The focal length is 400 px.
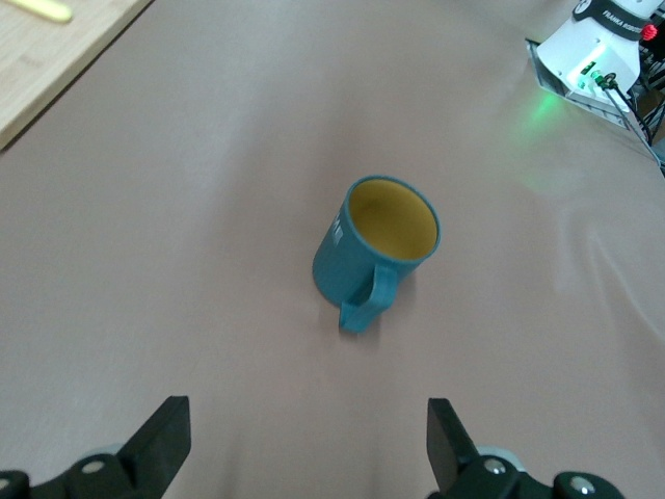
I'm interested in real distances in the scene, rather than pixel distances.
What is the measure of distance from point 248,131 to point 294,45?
201mm

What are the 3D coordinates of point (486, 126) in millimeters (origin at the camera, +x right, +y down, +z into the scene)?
(233, -197, 620)

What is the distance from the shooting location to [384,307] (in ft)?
0.948

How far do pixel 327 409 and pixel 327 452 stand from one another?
3.0 centimetres

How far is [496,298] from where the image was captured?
429mm

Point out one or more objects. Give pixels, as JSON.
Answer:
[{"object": "cup", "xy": [376, 250]}]

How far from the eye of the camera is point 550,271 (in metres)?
0.485

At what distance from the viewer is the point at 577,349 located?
430 millimetres

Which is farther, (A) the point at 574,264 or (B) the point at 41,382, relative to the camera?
(A) the point at 574,264

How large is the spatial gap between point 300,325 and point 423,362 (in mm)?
115

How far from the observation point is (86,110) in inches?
14.75

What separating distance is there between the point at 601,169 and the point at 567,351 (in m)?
0.406

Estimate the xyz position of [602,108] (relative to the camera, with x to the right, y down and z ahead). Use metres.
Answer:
(0.543, -0.296, 0.814)

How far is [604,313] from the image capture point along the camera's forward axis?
1.571 ft

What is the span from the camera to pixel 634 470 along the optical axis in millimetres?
372

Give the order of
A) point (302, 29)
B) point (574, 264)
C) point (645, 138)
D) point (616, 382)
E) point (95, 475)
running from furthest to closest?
point (645, 138), point (302, 29), point (574, 264), point (616, 382), point (95, 475)

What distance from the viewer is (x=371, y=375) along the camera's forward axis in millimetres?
333

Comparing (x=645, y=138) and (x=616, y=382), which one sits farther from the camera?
(x=645, y=138)
